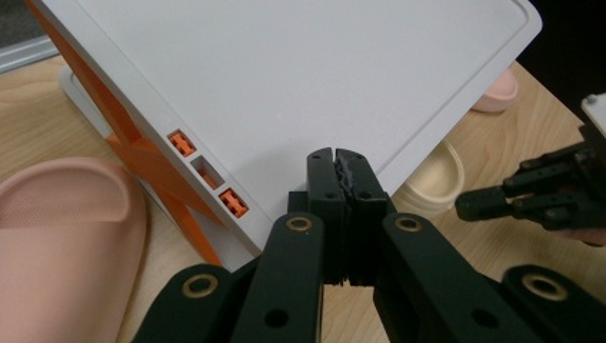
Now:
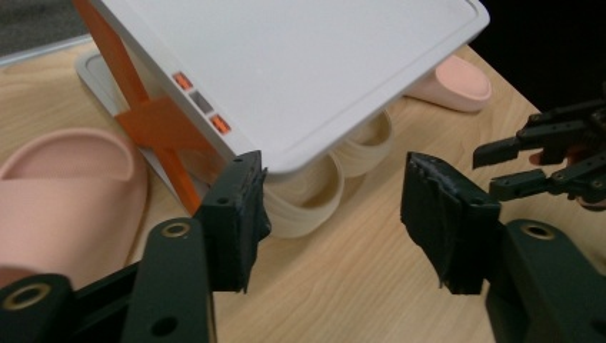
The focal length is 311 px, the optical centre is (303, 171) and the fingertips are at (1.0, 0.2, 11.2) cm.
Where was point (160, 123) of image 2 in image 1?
[157, 170]
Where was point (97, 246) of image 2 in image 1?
[90, 307]
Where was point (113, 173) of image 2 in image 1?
[106, 212]
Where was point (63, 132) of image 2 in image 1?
[47, 165]
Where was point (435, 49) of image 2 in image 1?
[484, 68]
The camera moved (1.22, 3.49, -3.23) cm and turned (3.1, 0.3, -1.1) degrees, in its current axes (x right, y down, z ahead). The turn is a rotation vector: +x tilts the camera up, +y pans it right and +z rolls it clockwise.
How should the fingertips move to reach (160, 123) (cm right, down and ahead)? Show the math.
Same point in image 1: (157, 170)
Lens distortion: small
Without the rotation = (157, 170) rotated by (-3.1, -0.3, 1.1) degrees = (155, 184)
Disparity in y = 184 - 123 = 61 px
Pixels from centre = 184 - 171 = 13 px
Depth = (focal length · move down - pixels from centre · move ahead) / disparity = (311 · 3.49 - 13 · (-3.23)) / 61 = (1085.39 - (-41.99)) / 61 = 1127.38 / 61 = 18.5 cm
Right of the camera = (x - centre x) · depth / focal length = (160 - 303) · 18.5 / 311 = -8.5 cm
Down from the camera = (y - centre y) · depth / focal length = (123 - 171) · 18.5 / 311 = -2.9 cm
Offset = (right, down, depth) - fingertips = (-8.5, -2.9, 18.5) - (1.0, 0.2, 11.2) = (-9.5, -3.1, 7.3) cm
Would closing now pinch that exact spot? no
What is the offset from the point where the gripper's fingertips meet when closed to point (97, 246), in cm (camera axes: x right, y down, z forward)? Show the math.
Same point in image 1: (90, 307)
Lens distortion: small
Without the rotation = (90, 307) rotated by (-3.1, -0.3, 1.1) degrees = (79, 324)
Disparity in y = 324 - 246 = 78 px
Pixels from centre = 324 - 171 = 153 px
Depth = (focal length · move down - pixels from centre · move ahead) / disparity = (311 · 3.49 - 153 · (-3.23)) / 78 = (1085.39 - (-494.19)) / 78 = 1579.58 / 78 = 20.3 cm
Right of the camera ≈ -13.6 cm
Down from the camera ≈ 4.9 cm
Offset = (right, down, depth) - fingertips = (-13.6, 4.9, 20.3) - (1.0, 0.2, 11.2) = (-14.6, 4.7, 9.1) cm
Would closing now pinch that exact spot? no
